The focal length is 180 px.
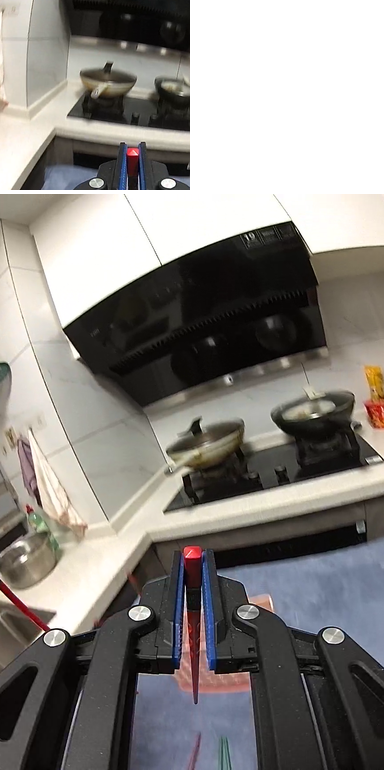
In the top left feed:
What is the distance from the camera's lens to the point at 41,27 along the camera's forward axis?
2.638 feet

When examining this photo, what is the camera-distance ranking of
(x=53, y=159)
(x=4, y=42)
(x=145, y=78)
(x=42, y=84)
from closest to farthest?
(x=4, y=42), (x=53, y=159), (x=42, y=84), (x=145, y=78)

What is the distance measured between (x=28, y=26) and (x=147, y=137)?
27.22 inches

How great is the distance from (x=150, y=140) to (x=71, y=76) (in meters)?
0.799

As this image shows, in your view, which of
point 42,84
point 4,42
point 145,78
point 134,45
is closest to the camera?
point 4,42

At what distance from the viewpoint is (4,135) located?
2.206 ft

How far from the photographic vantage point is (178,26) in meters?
0.956

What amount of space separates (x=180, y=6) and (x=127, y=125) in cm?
65.6

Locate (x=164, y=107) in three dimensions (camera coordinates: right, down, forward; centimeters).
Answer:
(40.0, 7.4, 101.3)

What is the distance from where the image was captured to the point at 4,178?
45.8 centimetres

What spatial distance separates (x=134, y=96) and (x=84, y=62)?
431 millimetres

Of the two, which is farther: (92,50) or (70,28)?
(92,50)

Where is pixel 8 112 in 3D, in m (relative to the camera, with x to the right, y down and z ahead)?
(-0.422, 0.080, 0.816)

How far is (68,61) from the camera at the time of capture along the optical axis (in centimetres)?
131.2

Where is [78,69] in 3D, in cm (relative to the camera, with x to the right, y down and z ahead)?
(-11.8, -18.3, 131.8)

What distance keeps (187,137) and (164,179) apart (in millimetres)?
813

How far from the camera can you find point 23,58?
0.738m

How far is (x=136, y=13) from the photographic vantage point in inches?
37.95

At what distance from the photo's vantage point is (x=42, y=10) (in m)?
0.768

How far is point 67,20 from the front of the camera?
1126mm

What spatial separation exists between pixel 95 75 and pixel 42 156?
0.505 m

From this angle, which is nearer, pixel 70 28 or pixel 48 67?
pixel 48 67

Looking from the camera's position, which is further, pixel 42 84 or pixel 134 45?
pixel 134 45
